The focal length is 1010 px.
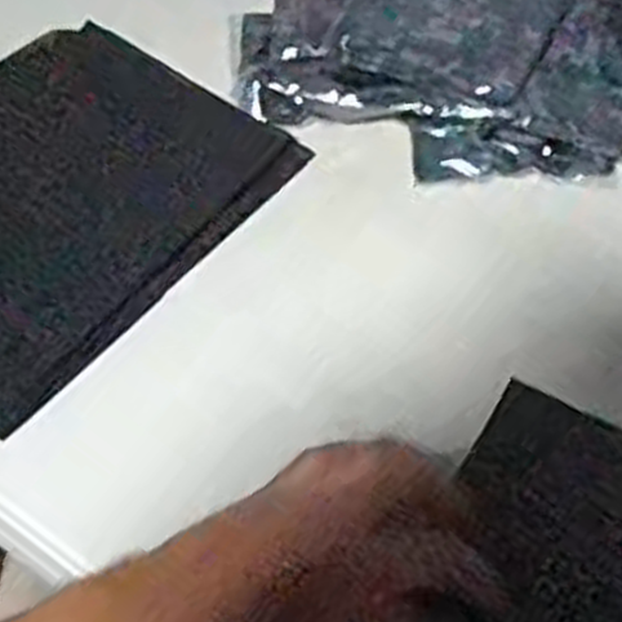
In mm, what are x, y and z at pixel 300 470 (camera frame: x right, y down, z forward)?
(-6, 74, 474)

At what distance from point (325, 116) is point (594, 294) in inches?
7.63

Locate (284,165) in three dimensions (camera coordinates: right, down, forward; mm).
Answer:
(-17, -90, 622)

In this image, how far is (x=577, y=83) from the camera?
2.051ft

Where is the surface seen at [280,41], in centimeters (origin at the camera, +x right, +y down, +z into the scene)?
(-2.1, -17.8, 66.4)

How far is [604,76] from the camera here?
0.626 metres

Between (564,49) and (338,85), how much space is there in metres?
0.138

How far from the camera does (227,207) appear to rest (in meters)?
0.607

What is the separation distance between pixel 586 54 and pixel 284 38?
0.189 metres

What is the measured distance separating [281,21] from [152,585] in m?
0.403

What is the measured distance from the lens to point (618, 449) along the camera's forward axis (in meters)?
0.526

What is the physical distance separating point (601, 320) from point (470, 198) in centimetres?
10.6

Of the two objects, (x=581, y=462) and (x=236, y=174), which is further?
(x=236, y=174)

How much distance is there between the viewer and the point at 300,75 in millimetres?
636

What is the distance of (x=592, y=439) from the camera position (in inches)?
20.72

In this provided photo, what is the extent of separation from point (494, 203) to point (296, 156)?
124 mm

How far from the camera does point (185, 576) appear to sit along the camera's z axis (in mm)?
433

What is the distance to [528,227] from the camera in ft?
2.068

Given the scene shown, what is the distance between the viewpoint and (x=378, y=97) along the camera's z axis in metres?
0.625
